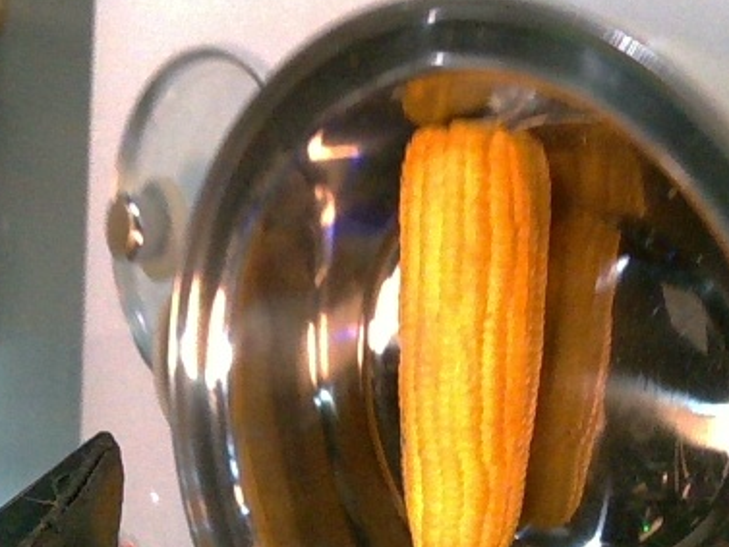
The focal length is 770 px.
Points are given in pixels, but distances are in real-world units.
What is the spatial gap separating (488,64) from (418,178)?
6.0cm

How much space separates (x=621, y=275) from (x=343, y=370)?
0.13m

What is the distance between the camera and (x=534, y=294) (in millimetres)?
257

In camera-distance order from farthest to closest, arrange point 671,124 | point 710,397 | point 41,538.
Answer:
point 710,397 → point 671,124 → point 41,538

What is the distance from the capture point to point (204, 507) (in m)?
0.31

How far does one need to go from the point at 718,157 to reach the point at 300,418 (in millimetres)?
218

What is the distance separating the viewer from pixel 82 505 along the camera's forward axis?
0.09m

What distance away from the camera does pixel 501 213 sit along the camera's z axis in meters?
0.25

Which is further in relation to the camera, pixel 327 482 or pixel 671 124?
pixel 327 482

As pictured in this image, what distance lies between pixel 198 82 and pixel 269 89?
0.851 feet

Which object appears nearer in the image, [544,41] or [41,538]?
[41,538]

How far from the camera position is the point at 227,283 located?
301mm

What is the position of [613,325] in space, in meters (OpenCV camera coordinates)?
(0.091, 0.019, 0.278)

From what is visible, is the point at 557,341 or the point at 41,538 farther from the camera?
the point at 557,341

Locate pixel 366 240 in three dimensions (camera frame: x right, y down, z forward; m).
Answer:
(0.001, -0.013, 0.320)

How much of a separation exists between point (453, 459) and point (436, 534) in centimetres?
3.1

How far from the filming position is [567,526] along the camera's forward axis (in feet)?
0.97

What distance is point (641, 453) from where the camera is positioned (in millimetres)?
274

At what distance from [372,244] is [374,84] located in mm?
96

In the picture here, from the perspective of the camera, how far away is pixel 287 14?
459 millimetres

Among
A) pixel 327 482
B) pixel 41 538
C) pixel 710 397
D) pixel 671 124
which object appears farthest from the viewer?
pixel 327 482

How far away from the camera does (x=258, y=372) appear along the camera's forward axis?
31.9cm

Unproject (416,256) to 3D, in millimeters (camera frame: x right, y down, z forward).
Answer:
(18, -6, 260)
